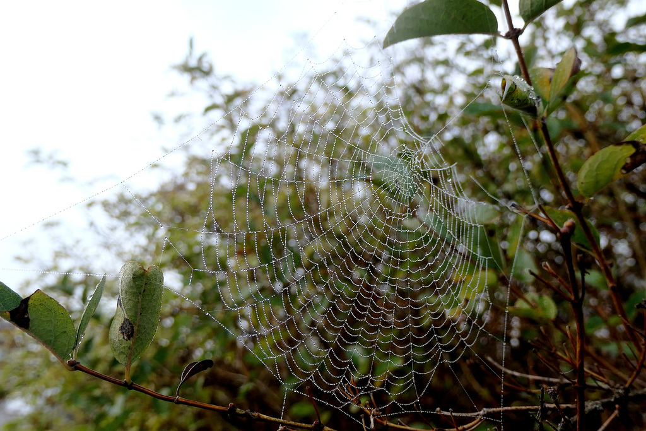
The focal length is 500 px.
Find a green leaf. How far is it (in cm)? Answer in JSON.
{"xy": [135, 313], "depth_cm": 28.8}
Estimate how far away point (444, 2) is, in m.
0.37
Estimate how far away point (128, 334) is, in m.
0.29
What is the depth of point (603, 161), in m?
0.32
